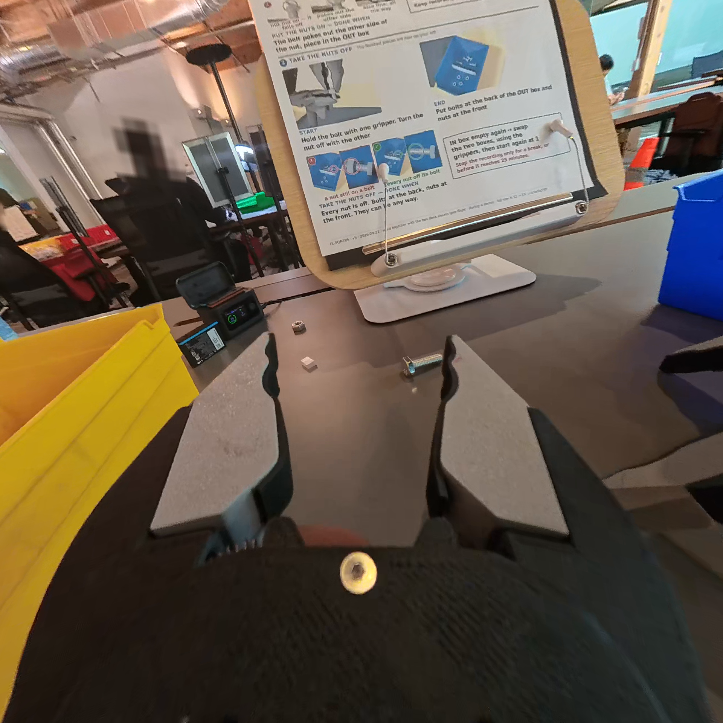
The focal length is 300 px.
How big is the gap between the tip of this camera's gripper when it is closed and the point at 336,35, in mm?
315

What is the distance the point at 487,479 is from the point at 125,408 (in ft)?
0.811

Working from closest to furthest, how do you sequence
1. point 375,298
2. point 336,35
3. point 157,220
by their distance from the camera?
point 336,35 → point 375,298 → point 157,220

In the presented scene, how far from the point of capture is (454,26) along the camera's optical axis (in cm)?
28.9

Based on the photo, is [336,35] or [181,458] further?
[336,35]

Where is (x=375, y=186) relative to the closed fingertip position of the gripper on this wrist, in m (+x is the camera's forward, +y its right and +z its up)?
(0.137, 0.014, 0.152)

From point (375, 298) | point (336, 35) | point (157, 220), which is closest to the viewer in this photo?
point (336, 35)

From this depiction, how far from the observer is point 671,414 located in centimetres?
19.6

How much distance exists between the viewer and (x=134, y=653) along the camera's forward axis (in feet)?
0.137

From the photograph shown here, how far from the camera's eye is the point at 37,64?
397.3 centimetres

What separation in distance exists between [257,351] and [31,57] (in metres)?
6.746

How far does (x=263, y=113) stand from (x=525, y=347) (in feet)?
1.064

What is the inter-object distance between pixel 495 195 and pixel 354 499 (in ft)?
0.996

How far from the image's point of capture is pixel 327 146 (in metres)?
0.283

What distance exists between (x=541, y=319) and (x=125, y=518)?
1.150 ft

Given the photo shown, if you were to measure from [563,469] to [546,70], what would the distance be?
40.9 cm

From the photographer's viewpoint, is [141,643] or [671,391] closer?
[141,643]

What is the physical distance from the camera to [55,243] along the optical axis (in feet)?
7.419

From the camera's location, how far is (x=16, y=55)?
378.1cm

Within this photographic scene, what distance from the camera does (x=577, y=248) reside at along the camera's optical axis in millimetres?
439

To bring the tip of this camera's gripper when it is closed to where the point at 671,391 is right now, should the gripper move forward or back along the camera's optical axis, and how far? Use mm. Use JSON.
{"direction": "forward", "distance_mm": 58}

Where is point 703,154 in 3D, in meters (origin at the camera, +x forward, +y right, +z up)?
(1.841, 2.074, 1.256)

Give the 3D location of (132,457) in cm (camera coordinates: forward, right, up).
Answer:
(21.7, -16.4, -6.9)

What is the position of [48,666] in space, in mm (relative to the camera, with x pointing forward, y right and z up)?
(44, -45, -44)

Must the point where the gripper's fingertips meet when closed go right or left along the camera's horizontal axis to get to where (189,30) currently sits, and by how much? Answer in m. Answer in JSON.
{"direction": "left", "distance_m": 2.716}

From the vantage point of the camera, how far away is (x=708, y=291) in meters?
0.252
